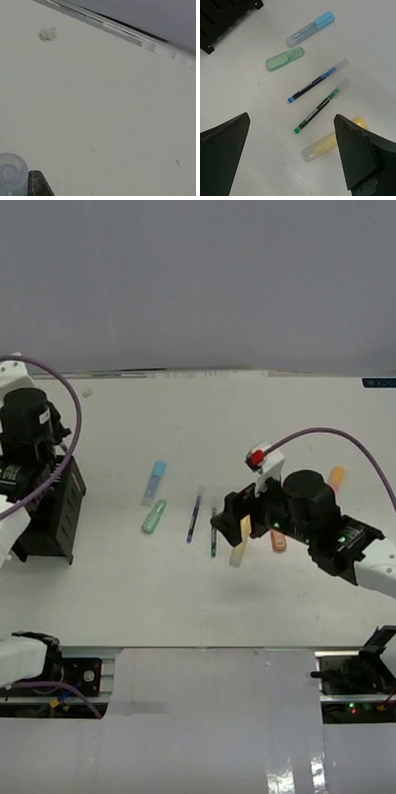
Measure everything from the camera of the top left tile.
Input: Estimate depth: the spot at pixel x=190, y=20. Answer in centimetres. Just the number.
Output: 57.9
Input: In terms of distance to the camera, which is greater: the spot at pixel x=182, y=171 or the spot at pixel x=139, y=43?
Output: spot at pixel x=139, y=43
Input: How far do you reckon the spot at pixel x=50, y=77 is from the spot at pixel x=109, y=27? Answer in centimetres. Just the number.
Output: 14.7
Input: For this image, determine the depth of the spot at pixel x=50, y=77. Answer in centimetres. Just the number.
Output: 49.8
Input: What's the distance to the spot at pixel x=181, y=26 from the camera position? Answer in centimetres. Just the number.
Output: 59.3
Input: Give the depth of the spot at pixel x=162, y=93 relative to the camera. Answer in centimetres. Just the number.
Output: 55.6
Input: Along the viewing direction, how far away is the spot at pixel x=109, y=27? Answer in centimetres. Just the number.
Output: 58.5
